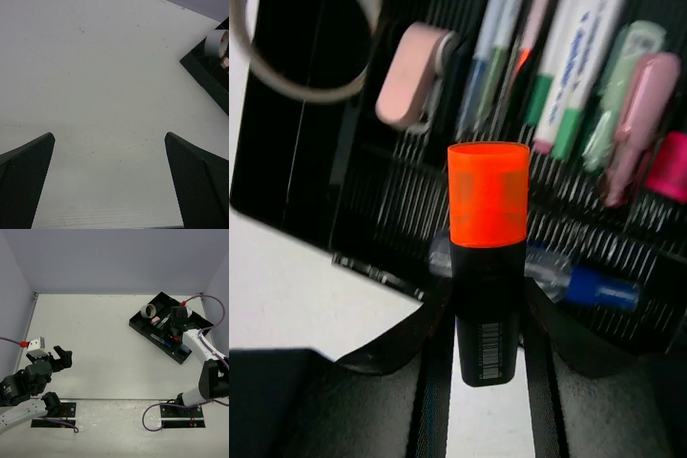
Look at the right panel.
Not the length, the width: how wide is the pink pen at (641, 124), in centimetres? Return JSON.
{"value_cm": 2.3}

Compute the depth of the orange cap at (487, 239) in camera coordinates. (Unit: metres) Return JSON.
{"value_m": 0.120}

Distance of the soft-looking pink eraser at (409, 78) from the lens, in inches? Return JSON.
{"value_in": 8.8}

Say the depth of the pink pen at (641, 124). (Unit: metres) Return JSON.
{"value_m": 0.207}

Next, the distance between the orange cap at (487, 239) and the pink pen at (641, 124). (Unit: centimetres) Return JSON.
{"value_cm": 13.7}

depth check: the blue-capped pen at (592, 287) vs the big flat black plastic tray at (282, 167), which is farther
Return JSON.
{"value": "big flat black plastic tray"}

